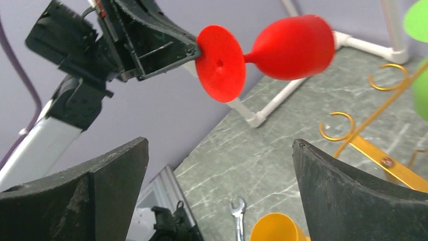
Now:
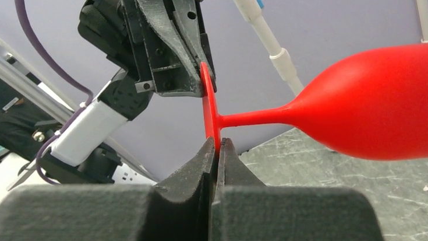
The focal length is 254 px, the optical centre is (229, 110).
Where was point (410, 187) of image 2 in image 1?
[319, 129]
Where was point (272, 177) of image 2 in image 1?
[216, 168]
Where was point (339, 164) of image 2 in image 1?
[266, 135]
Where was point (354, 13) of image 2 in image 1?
[237, 11]
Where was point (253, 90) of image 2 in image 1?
[175, 98]
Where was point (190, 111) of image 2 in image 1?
[120, 136]
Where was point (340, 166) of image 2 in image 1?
[267, 136]
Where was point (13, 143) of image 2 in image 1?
out of view
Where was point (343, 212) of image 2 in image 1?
on the gripper
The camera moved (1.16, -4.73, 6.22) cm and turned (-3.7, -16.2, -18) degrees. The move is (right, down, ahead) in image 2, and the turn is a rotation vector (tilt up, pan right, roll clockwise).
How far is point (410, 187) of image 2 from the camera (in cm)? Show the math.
Match in image 1: (319, 129)
Lens distortion: small
With the camera's turn undone = (319, 129) rotated by (3.7, 16.2, 18) degrees = (399, 158)
Shift in y = 158 - 187 = -29 px
Pixels from centre = 158 - 110 = 48 px
Depth = (focal length * move down - pixels from centre * move ahead) / shift = (254 * (-4.73) - 48 * 6.22) / (-29) = (-1201.42 - 298.56) / (-29) = -1499.98 / (-29) = 51.7 cm
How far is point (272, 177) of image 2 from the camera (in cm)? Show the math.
Match in image 1: (216, 168)
Lens distortion: small
With the camera's turn undone = (216, 168) rotated by (3.7, 16.2, 18) degrees = (272, 156)
Shift in y = 156 - 177 = -21 px
Pixels from centre = 156 - 110 = 46 px
Depth = (focal length * move down - pixels from centre * move ahead) / shift = (254 * (-4.73) - 46 * 6.22) / (-21) = (-1201.42 - 286.12) / (-21) = -1487.54 / (-21) = 70.8 cm
